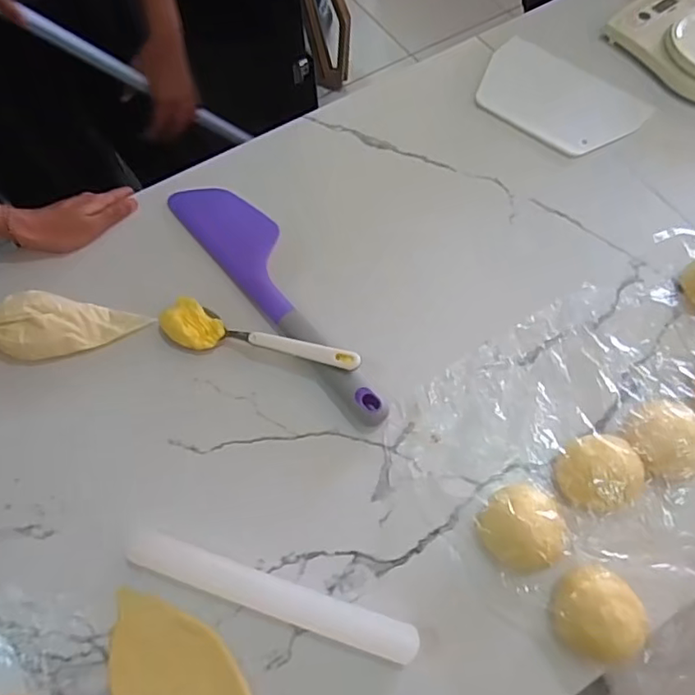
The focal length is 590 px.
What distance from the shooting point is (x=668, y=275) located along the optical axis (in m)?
0.555

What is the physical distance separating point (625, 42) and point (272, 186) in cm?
45.6

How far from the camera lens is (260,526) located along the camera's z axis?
47.2 centimetres

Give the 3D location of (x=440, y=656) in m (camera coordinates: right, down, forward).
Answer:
(0.069, 0.228, 0.432)

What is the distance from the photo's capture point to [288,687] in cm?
42.2

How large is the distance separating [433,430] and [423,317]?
0.109 m

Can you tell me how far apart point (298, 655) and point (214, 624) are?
0.217 ft

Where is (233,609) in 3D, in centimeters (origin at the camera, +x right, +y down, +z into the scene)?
(-8.5, 19.7, 44.1)

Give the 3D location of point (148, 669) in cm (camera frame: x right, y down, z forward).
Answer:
(-14.3, 23.1, 42.2)

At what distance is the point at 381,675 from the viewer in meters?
0.426

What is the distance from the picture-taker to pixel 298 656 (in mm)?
432

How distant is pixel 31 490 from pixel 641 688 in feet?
3.859

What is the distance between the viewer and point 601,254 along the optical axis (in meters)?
0.578

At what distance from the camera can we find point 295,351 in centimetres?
52.6

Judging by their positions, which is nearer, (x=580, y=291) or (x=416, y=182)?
(x=580, y=291)

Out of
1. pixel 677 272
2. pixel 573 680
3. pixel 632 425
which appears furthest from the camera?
pixel 677 272

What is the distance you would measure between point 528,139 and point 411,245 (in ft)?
0.647

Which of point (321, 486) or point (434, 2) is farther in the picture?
point (434, 2)

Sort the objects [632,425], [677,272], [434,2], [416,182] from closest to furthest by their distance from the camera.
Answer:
[632,425] → [677,272] → [416,182] → [434,2]

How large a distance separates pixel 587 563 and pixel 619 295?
260mm

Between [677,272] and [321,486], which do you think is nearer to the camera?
[321,486]

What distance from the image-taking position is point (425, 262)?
0.571 meters

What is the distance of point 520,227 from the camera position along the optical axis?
0.592 m
